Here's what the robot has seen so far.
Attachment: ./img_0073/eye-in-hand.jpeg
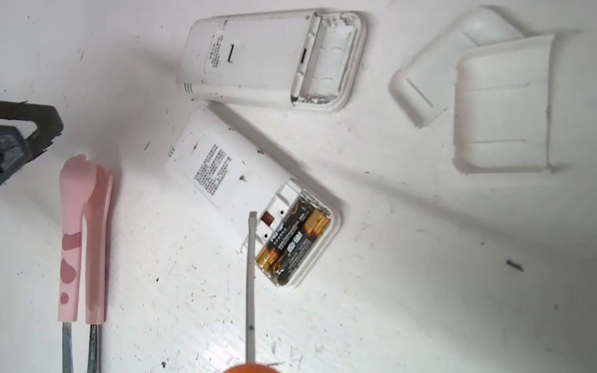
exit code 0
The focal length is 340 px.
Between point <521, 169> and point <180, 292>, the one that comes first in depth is point <521, 169>.
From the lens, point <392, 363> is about 169 mm away.
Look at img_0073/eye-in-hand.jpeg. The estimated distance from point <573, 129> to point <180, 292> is 226 mm.
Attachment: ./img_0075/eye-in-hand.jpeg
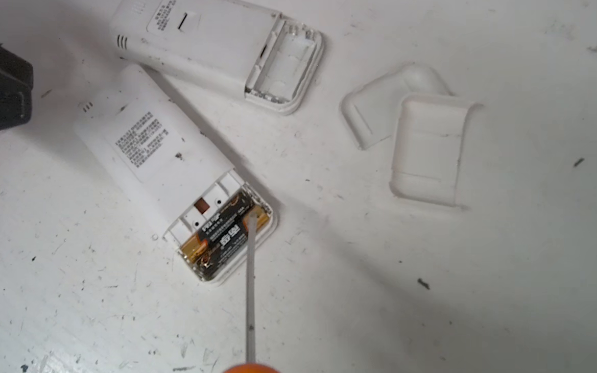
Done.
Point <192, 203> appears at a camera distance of 171 mm.
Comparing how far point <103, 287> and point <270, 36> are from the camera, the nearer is point <103, 287>.
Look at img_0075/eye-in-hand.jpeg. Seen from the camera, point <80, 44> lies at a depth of 224 mm.
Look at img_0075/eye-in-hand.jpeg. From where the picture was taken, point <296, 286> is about 175 mm away.
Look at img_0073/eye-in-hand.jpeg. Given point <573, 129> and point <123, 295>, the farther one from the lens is point <123, 295>.
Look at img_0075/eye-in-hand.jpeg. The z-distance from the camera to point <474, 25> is 224 mm.
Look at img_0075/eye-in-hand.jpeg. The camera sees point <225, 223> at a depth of 172 mm.
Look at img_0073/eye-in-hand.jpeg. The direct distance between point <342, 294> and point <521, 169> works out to 97 mm.
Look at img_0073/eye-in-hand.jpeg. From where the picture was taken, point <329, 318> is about 185 mm away.
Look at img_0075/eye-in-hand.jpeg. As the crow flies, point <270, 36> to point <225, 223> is 105 mm.
